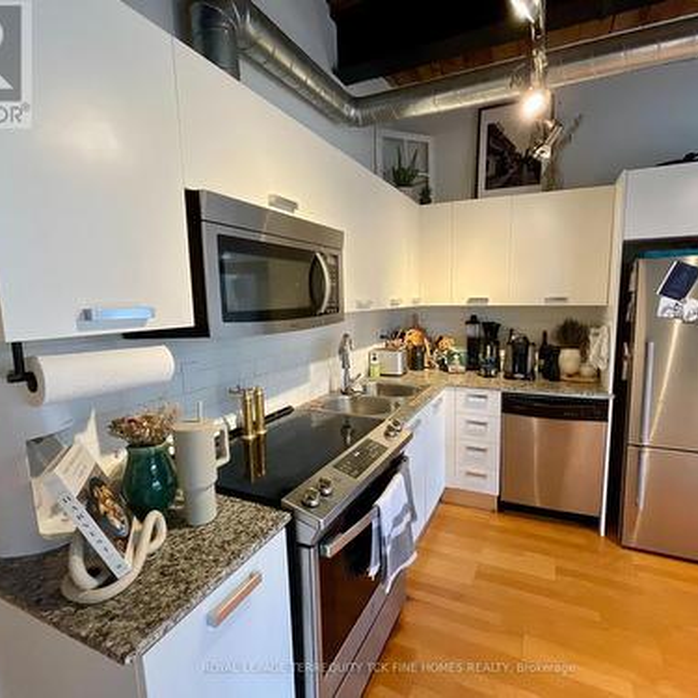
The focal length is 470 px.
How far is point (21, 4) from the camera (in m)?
0.84
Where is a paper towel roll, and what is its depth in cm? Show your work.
Position in the image: (97, 373)
Opposite edges: (38, 380), (174, 363)
Size in pixels = sqrt((174 - 38)^2 + (380 - 363)^2) = 137 px
Physical size: about 28.5 cm
Depth = focal length * physical size / size in pixels = 470 * 28.5 / 137 = 97.8 cm
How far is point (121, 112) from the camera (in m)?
1.00
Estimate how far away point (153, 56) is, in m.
1.07
